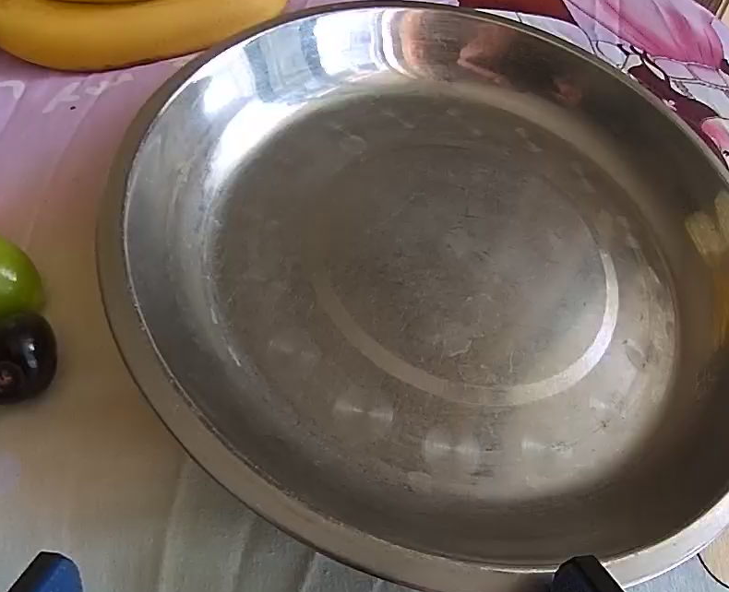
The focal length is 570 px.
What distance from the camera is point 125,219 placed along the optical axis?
0.153 metres

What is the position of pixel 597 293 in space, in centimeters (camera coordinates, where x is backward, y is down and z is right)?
(-19.6, -0.3, 8.5)

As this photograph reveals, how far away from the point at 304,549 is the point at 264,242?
10.2 cm

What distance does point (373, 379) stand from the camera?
167 mm

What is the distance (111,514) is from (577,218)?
19.6cm

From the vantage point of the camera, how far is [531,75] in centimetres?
24.0

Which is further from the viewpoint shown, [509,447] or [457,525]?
[509,447]

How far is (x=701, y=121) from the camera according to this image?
0.269 meters

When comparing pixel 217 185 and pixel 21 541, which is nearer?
pixel 21 541

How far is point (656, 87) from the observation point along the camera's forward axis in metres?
0.284

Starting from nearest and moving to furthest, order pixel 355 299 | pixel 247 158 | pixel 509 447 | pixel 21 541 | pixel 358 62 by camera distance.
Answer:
pixel 21 541
pixel 509 447
pixel 355 299
pixel 247 158
pixel 358 62

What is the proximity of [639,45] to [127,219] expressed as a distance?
0.333m

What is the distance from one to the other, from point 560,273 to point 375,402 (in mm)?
88

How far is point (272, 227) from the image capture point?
194mm

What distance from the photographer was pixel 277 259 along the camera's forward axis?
187 millimetres

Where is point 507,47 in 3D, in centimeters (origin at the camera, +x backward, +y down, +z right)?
(-23.7, -11.6, 6.7)

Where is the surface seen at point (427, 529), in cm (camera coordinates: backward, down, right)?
(-13.2, 5.8, 1.7)

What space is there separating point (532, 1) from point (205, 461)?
351 mm

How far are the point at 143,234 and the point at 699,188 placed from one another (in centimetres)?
21.4

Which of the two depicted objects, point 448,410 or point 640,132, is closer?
point 448,410

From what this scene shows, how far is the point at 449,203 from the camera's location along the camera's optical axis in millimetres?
211

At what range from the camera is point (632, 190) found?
225 mm

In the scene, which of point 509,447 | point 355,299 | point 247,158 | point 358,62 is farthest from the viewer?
point 358,62
